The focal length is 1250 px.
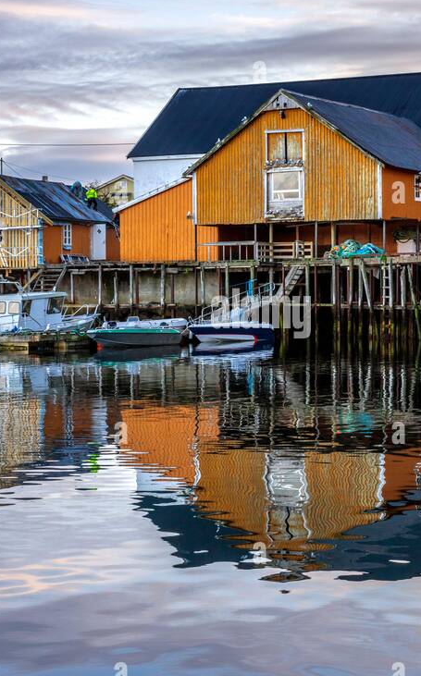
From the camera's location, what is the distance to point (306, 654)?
32.6 ft

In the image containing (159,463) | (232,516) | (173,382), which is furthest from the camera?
(173,382)

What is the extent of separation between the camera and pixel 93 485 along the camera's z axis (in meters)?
18.9

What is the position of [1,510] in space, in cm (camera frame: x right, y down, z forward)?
(-282, 232, 1692)

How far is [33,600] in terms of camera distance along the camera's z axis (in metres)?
11.9

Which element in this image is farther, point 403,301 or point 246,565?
point 403,301

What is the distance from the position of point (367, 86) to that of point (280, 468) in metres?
61.2

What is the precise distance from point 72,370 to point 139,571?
33.9 meters

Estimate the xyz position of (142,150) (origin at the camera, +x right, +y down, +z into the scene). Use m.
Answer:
(-4.29, -11.95, 79.87)

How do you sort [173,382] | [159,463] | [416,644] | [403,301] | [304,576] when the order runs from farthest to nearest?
1. [403,301]
2. [173,382]
3. [159,463]
4. [304,576]
5. [416,644]

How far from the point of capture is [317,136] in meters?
60.4

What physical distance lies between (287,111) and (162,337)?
13.2 metres

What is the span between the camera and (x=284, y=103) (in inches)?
2388

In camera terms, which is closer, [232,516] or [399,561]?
[399,561]

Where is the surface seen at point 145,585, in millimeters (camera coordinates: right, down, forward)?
(-640, 2453, 12344)

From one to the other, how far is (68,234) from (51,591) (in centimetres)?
6561

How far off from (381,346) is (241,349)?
6.12m

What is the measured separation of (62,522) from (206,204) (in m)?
49.2

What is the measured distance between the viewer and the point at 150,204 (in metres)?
68.8

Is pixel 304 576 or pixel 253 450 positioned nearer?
pixel 304 576

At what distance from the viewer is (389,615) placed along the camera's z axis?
10917 mm

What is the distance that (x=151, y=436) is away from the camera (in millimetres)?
25385

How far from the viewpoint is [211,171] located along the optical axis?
6365 cm
